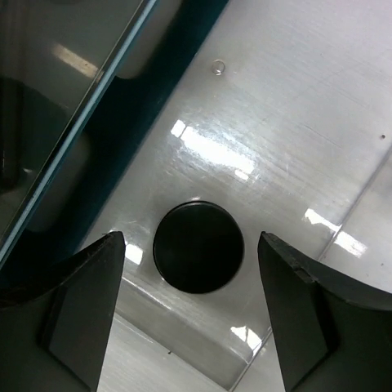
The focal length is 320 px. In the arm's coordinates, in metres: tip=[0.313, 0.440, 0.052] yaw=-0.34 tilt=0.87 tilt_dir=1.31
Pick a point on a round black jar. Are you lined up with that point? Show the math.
Round black jar: pixel (198, 246)
Spot straight below the gripper: (196, 231)
Error right in the image ≈ 0.001 m
Error up in the image ≈ -0.008 m
Image right, in the arm's axes = (cos(yaw), sin(yaw)) = (cos(-0.34), sin(-0.34)) = (0.943, -0.333)
Image up, in the arm's axes = (-sin(yaw), cos(yaw)) = (0.333, 0.943)
Move = error right · image right + error up · image up = 0.001 · (0.943, -0.333) + (-0.008) · (0.333, 0.943) = (-0.002, -0.008) m
Goal = tip + move = (0.313, 0.440) + (-0.002, -0.008) = (0.311, 0.432) m
Length of the move = √((-0.002)² + (-0.008)²) = 0.008 m
Lined up (within 0.02 m)? 0.008 < 0.02, so yes
